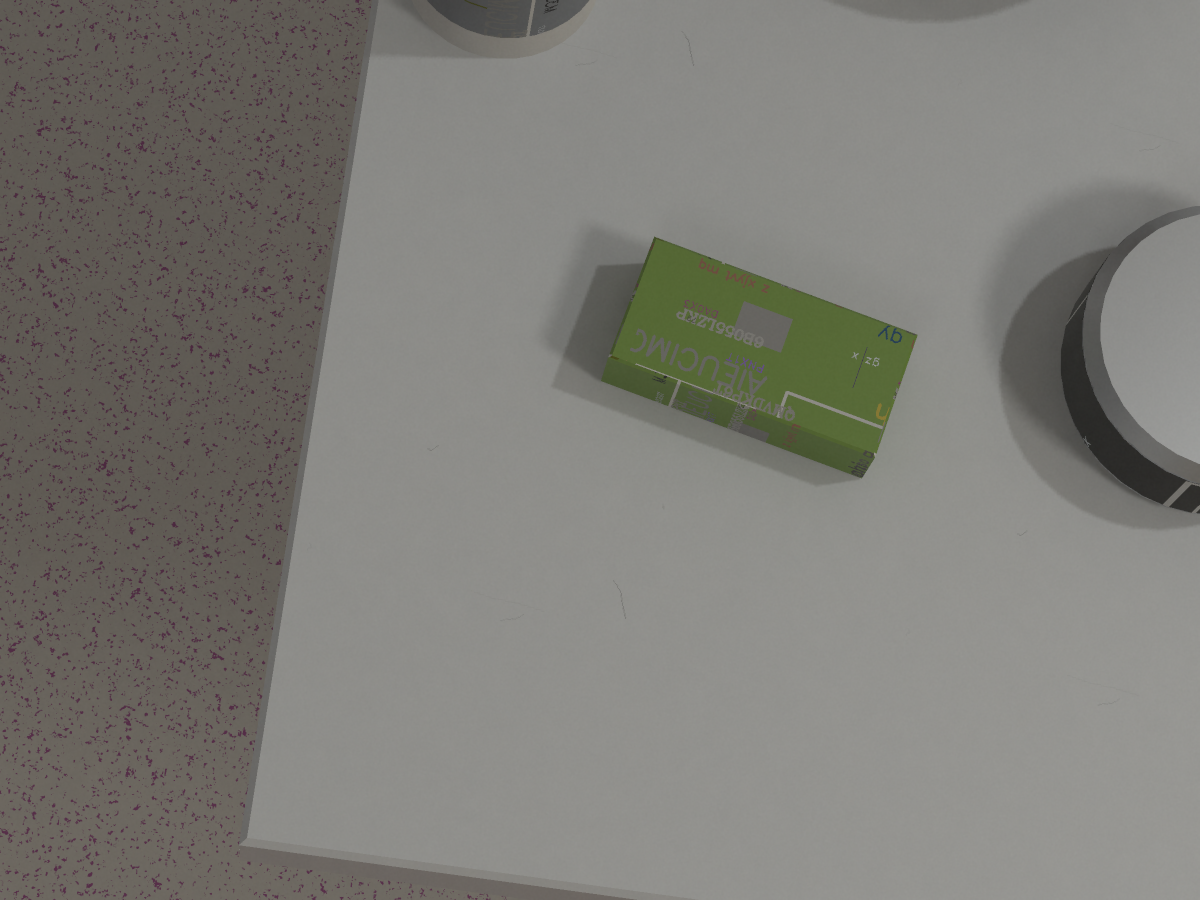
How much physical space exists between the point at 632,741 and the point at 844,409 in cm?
11.0

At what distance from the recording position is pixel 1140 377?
86.2 centimetres

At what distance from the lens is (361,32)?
1.901 meters

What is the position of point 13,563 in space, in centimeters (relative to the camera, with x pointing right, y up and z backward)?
(-34.0, -6.6, -178.5)

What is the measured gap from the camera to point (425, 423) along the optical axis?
2.871 ft

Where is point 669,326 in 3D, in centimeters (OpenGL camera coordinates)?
(2.0, 3.5, -86.6)

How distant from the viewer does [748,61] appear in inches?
36.08

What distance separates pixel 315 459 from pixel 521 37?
5.43 inches

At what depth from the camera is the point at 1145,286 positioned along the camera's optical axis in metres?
0.870

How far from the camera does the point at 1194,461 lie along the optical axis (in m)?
0.856

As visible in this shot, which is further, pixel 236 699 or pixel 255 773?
pixel 236 699

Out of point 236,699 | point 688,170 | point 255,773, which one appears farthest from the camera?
point 236,699

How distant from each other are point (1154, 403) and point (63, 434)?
3.477 feet

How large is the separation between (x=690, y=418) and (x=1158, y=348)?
5.25 inches

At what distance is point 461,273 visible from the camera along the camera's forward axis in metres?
0.889

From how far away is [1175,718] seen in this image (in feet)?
2.858

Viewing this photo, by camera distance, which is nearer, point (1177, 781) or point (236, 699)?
point (1177, 781)
